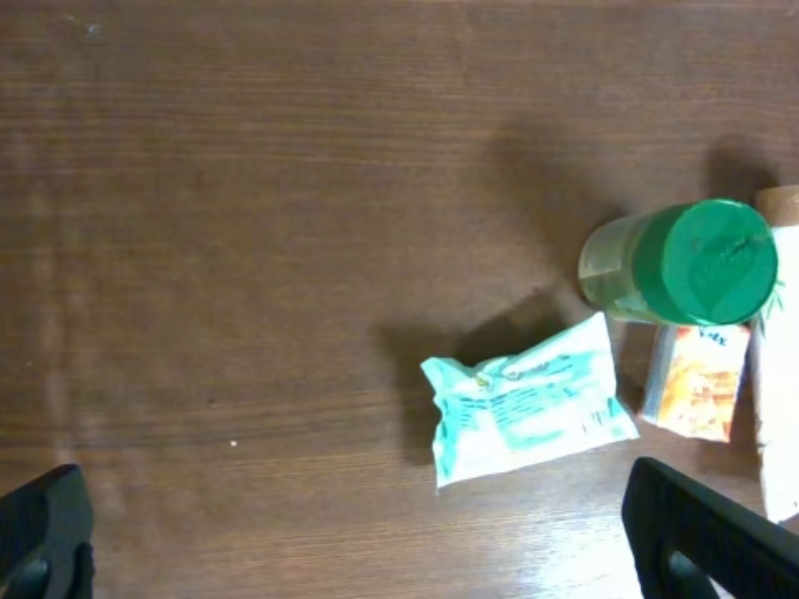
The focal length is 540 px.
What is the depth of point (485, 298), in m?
0.35
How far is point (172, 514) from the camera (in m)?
0.32
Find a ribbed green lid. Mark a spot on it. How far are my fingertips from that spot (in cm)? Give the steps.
Where the fingertips would meet: at (355, 491), depth ≈ 9.5 cm
Ribbed green lid: at (704, 258), depth ≈ 27.2 cm
Ahead = object depth − fingertip depth = 27.2 − 9.5 = 17.7 cm
Right of the fingertips ≈ 17.5 cm
Down from the fingertips ≈ -5.5 cm
Total distance = √(ahead² + right² + down²) = √(17.7² + 17.5² + (-5.5)²) = 25.5 cm
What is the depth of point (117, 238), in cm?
31.7
